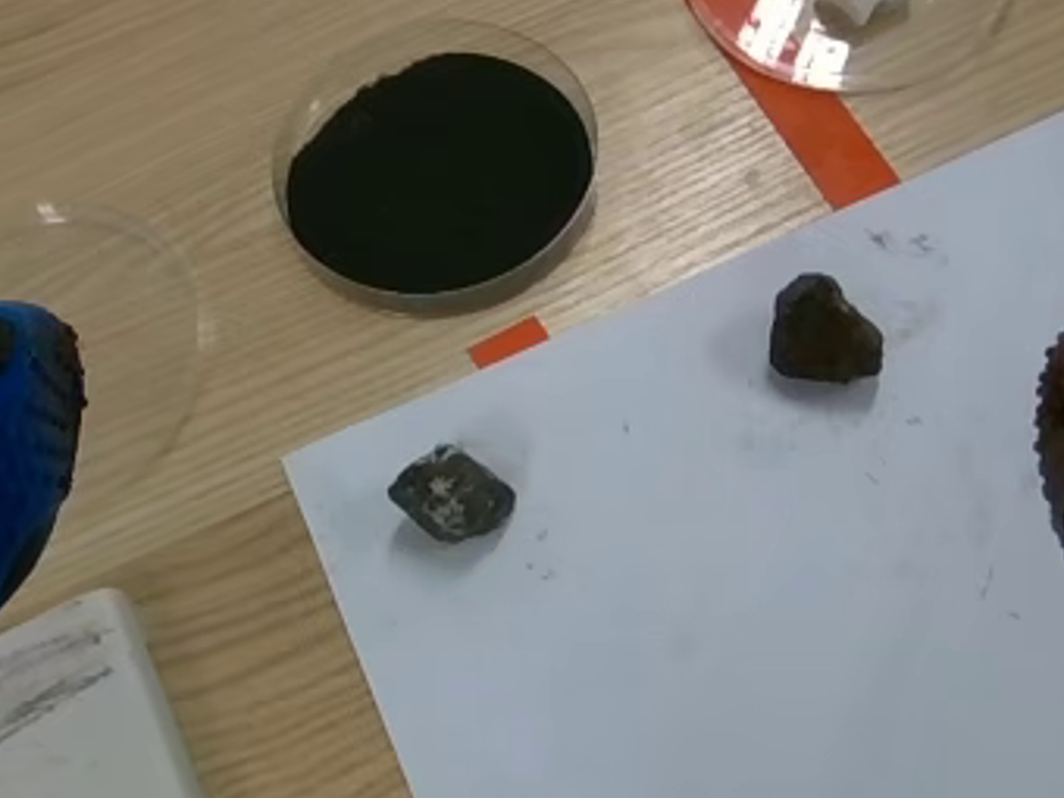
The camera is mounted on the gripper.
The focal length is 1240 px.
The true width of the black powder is 3.2 inches.
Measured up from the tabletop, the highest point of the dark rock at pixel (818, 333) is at 0.8 inches.
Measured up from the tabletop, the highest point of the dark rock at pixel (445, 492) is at 0.9 inches.
